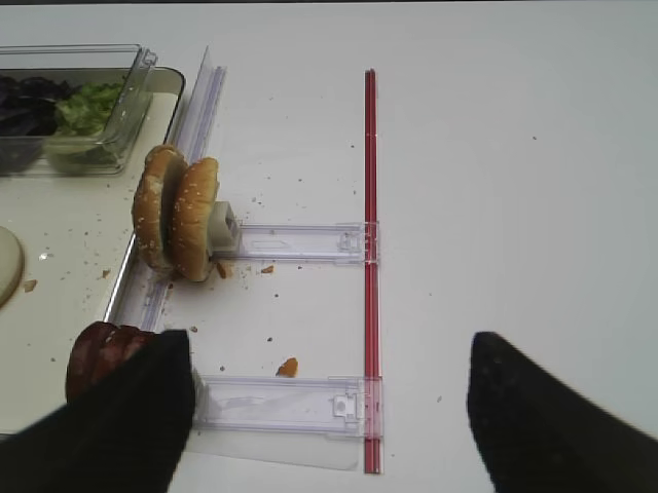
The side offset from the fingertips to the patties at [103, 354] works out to 130 millimetres to the left.
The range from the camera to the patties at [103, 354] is 291 millimetres.
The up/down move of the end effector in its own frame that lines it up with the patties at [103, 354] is 99 millimetres down.
